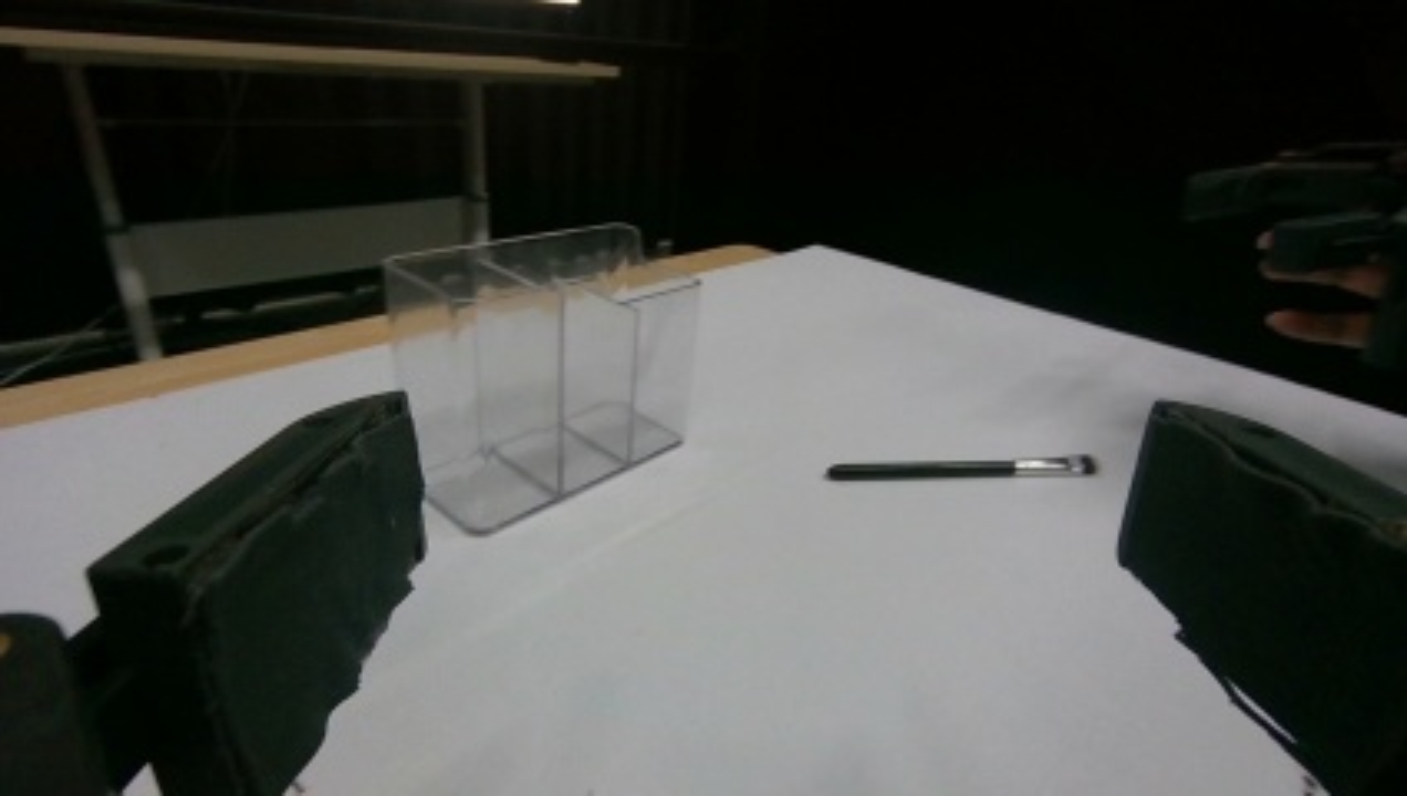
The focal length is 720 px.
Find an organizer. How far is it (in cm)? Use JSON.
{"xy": [539, 373], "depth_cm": 28.1}
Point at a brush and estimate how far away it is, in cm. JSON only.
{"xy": [967, 465], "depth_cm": 37.2}
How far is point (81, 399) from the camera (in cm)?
39.3
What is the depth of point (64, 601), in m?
0.239
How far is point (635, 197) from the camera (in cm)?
316.1
